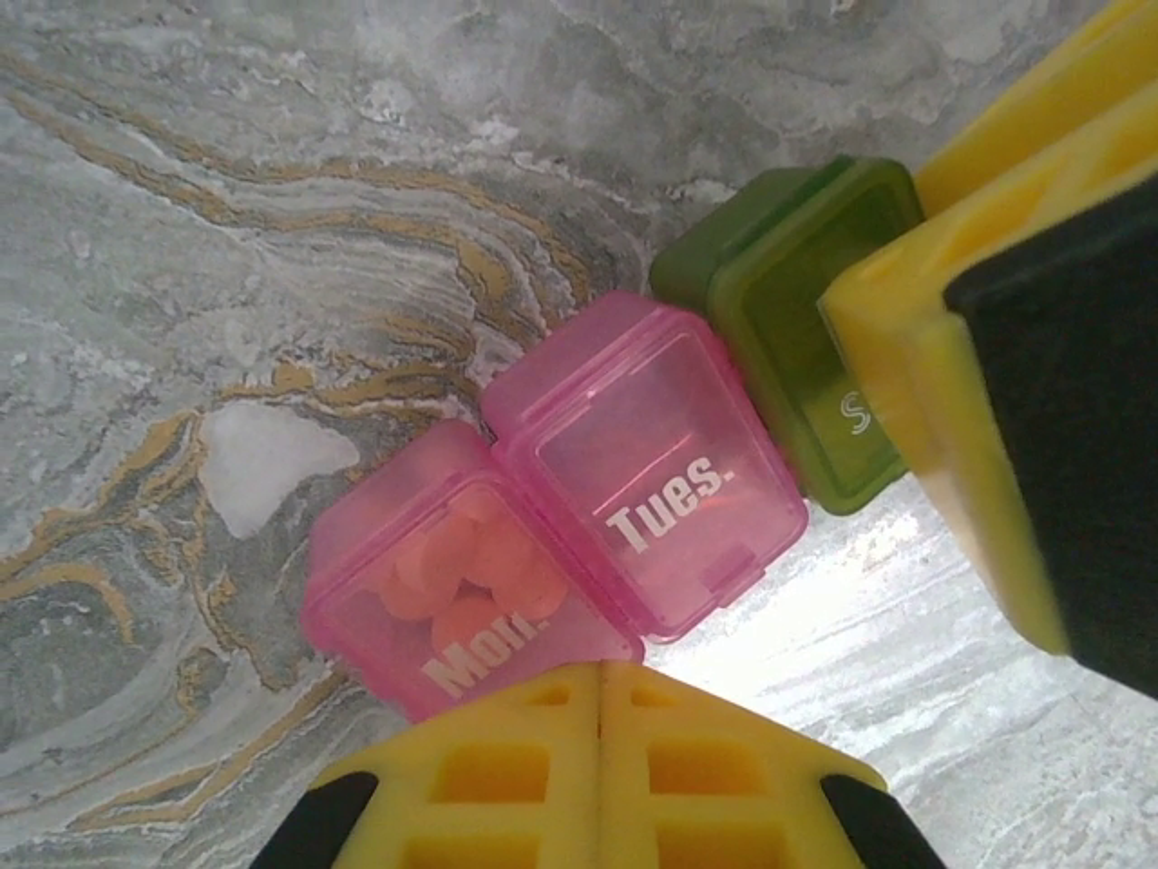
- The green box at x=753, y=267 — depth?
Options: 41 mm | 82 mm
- 82 mm
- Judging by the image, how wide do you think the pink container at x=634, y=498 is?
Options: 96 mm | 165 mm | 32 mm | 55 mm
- 55 mm
